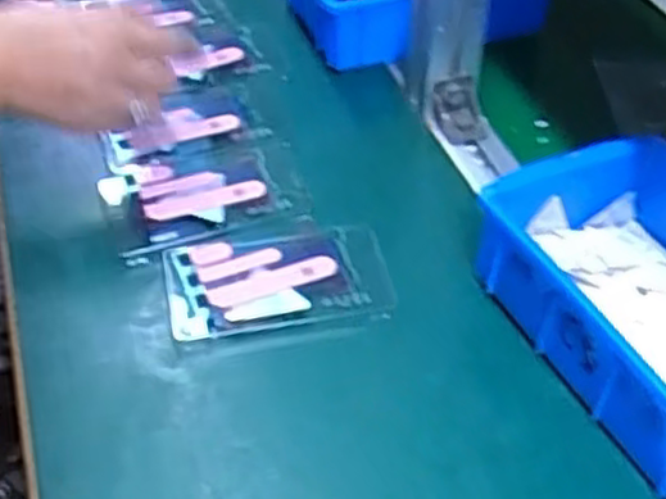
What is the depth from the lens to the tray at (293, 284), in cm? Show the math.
Edge pixels: (166, 299), (386, 267)
Real size parallel to the image plane ≈ 13.1 cm
Size in the image = √((386 - 166)² + (299 - 267)²) = 222 px
Focal length ≈ 930 px
Distance from the camera = focal length · real size / size in the image = 930 · 13.1 / 222 = 54.9 cm
